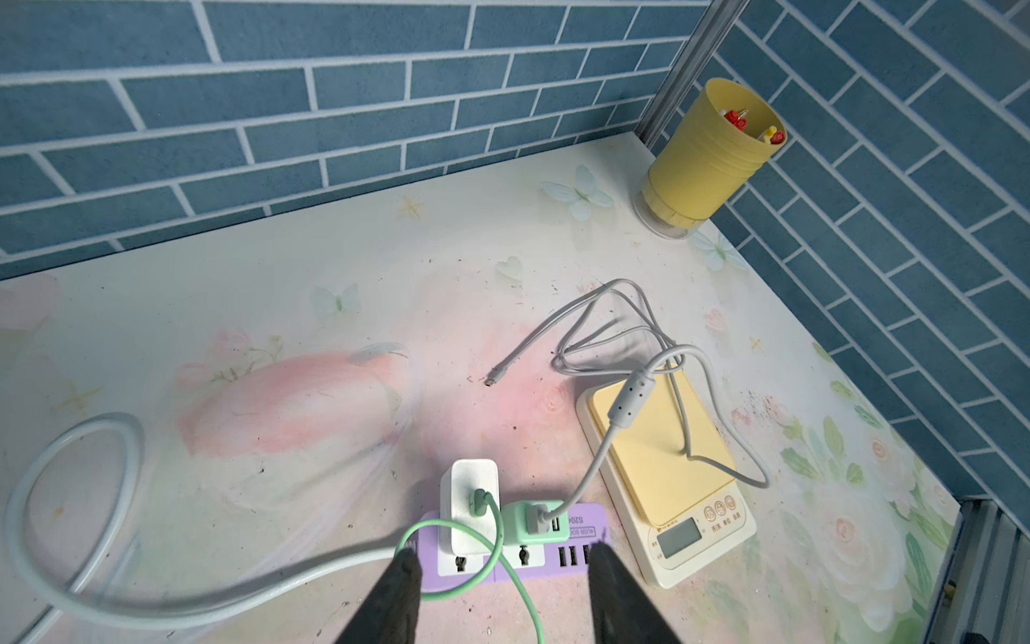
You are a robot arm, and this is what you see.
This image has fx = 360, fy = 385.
need width of the yellow cup at pixel 710,157
A rough figure will do. Say it as you would aloud. ten centimetres
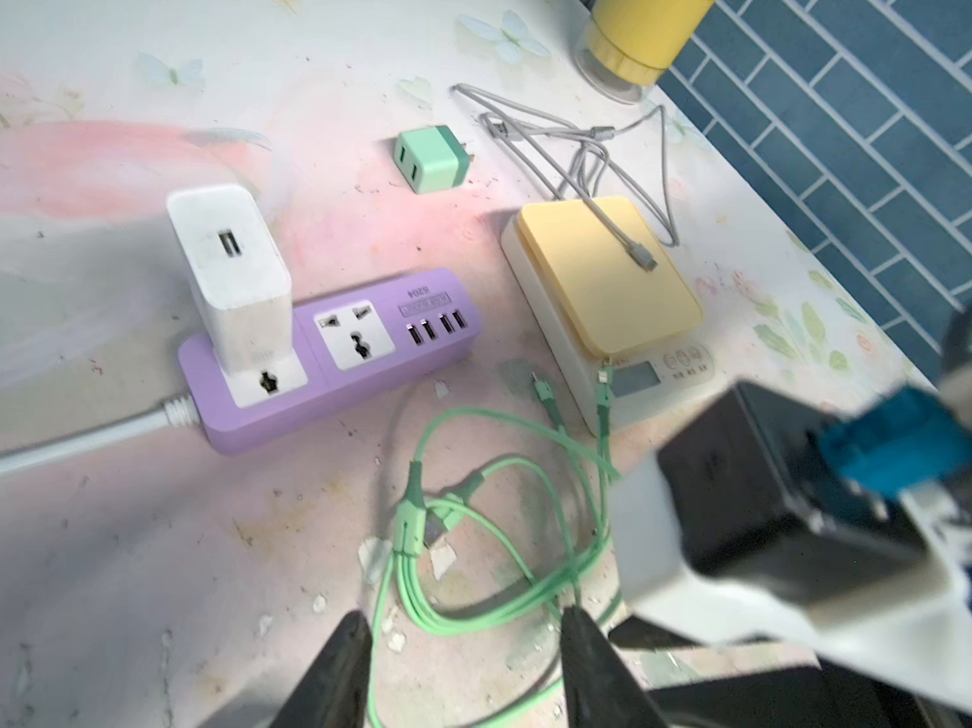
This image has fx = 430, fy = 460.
need width of the green adapter at pixel 429,154
A rough figure will do. Say it as you would aloud. five centimetres
